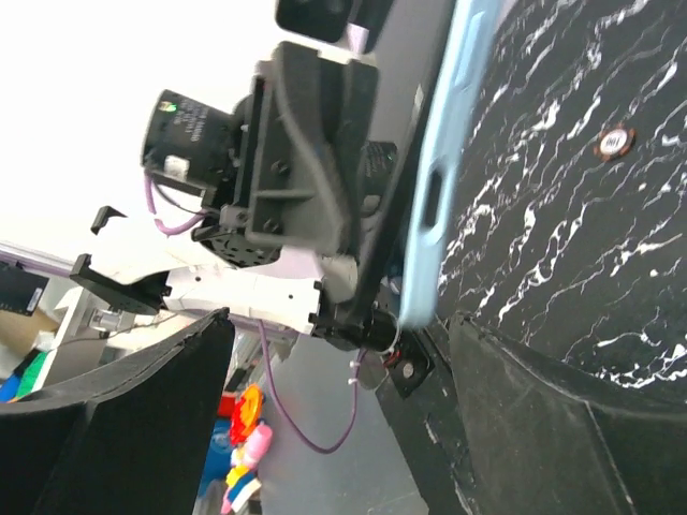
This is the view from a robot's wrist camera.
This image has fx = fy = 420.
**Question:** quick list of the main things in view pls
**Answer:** robot arm, purple cables, gripper fingers, light blue object, marble-patterned surface, round disc, colorful items

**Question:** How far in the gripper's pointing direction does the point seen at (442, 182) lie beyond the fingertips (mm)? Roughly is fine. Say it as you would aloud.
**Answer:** sixteen millimetres

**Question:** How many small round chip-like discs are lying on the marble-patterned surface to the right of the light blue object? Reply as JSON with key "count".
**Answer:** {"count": 1}

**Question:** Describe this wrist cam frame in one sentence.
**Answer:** A robot arm with black and white parts and purple cables is seen beside a black marble-patterned surface, with a light blue object up close, dark gripper fingers at the bottom and colorful items in the background.

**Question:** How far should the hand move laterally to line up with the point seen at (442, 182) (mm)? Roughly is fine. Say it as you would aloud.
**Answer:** right: thirty millimetres

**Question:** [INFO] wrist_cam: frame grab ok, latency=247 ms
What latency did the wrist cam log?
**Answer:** 247 ms

